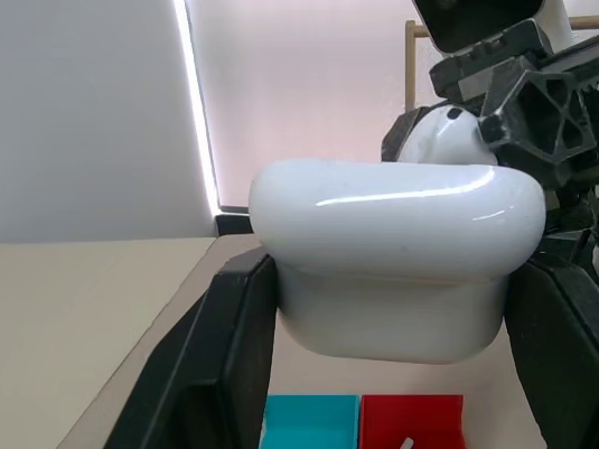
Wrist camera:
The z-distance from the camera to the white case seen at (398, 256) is 0.078 meters.
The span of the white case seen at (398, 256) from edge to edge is 0.046 meters.
